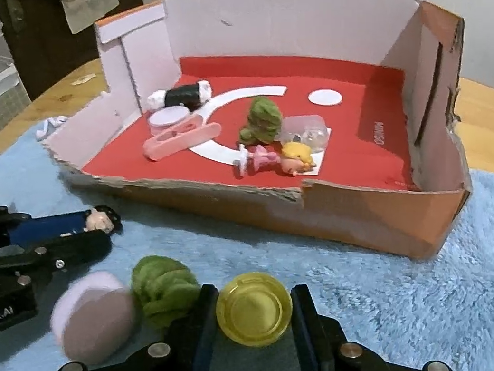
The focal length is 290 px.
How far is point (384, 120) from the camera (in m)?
0.226
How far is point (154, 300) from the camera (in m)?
0.122
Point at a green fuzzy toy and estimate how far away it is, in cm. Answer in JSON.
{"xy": [166, 290], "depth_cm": 12.2}
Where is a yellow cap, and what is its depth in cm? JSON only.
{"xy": [253, 309], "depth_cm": 11.4}
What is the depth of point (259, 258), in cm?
15.8
